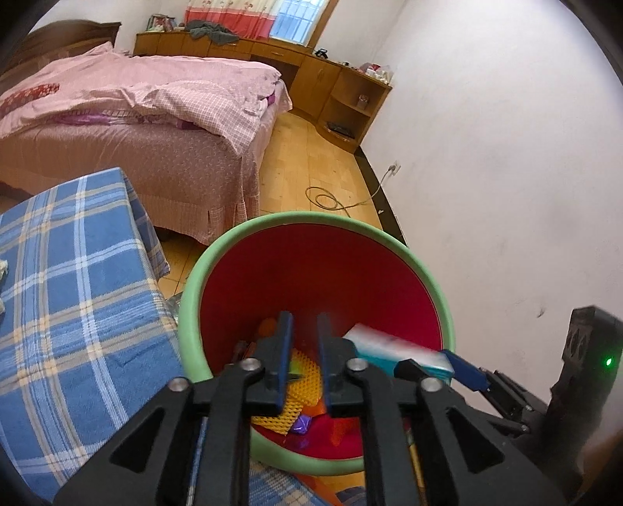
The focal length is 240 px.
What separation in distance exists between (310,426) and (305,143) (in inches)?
82.69

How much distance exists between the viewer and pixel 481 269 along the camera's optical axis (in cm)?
74.8

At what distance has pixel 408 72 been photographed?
1.429 meters

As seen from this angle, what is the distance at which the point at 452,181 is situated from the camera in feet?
3.166

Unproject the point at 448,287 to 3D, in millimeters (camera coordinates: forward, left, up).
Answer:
(892, -596, -130)

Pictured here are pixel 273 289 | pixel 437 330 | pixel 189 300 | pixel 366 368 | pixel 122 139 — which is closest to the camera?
pixel 366 368

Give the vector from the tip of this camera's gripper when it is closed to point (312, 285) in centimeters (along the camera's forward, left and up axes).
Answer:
(19.0, -0.5, -0.3)

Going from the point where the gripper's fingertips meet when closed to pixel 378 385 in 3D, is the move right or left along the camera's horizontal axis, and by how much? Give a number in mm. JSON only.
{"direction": "right", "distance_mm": 22}

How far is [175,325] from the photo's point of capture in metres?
0.151

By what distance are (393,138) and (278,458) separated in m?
1.886

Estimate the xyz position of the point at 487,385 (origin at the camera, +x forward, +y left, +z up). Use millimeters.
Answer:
(133, -145, -105)

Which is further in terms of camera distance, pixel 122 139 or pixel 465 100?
pixel 465 100

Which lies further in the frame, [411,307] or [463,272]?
[463,272]

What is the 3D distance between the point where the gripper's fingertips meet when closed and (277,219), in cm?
12.6

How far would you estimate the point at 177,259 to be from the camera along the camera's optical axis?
76.2 cm

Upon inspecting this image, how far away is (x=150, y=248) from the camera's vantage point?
13.99 inches

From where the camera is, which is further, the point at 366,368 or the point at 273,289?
the point at 273,289

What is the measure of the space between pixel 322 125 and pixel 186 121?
6.806 ft

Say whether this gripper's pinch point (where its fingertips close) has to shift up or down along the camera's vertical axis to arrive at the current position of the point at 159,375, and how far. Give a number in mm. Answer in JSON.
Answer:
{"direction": "down", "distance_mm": 43}

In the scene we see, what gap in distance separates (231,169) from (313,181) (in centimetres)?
100.1

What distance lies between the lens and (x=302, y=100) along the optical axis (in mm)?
2357

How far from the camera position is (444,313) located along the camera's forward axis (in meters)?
0.213

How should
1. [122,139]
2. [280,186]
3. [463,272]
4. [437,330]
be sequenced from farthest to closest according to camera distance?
[280,186]
[463,272]
[122,139]
[437,330]

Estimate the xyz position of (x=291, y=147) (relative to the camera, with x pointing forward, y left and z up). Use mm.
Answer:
(1805, 144, 895)

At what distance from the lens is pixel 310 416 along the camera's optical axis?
0.291 metres

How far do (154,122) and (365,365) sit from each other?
2.482ft

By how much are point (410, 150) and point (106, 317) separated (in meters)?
1.625
